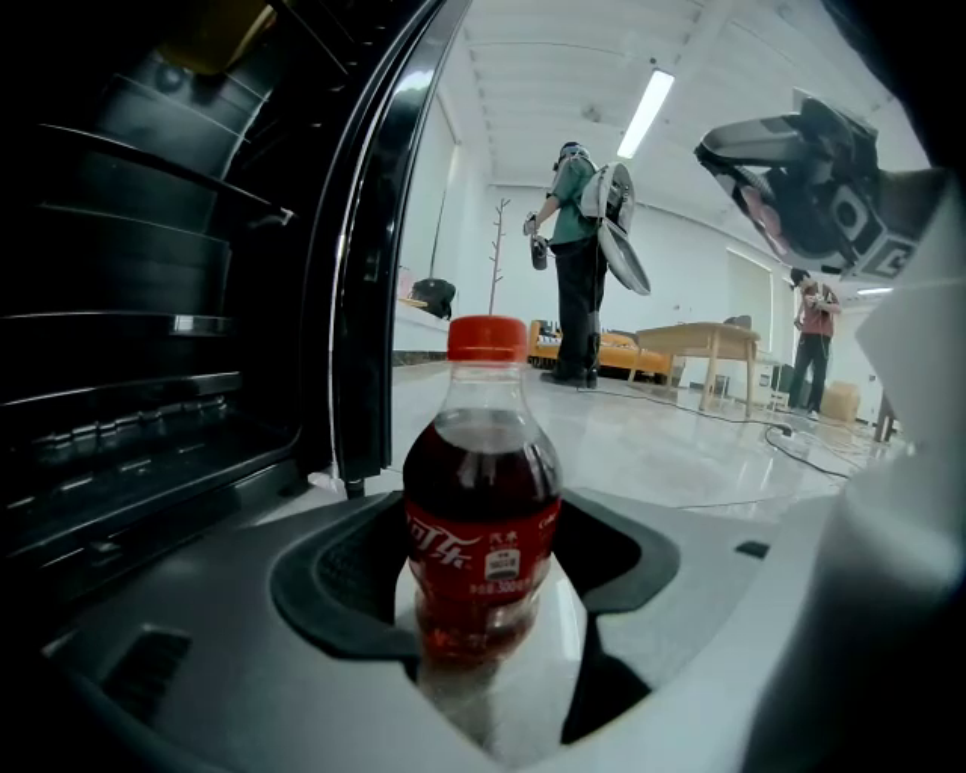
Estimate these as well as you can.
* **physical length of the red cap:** 1.1 inches
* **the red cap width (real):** 0.6 inches
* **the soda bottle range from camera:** 2.6 inches
